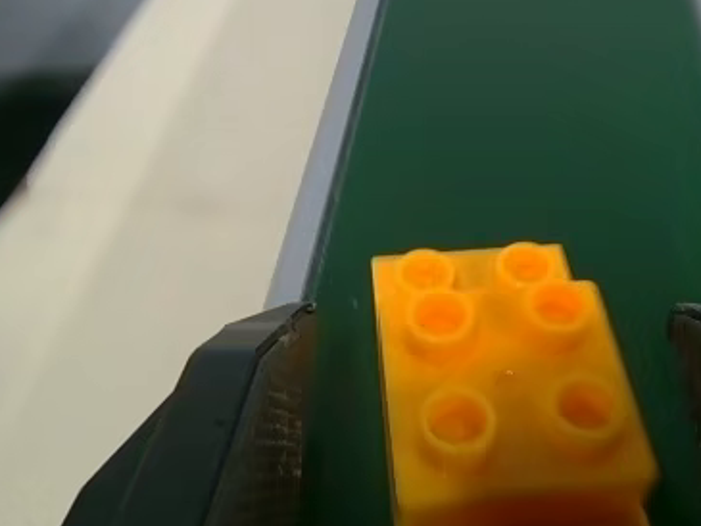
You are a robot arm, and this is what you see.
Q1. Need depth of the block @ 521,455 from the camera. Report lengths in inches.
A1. 3.4 in

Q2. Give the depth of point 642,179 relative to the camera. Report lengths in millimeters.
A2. 132 mm

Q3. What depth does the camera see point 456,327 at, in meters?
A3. 0.102 m

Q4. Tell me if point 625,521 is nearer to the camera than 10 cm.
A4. Yes

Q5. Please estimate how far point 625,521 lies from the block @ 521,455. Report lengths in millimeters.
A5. 14 mm

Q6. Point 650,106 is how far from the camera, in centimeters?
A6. 14.5 cm

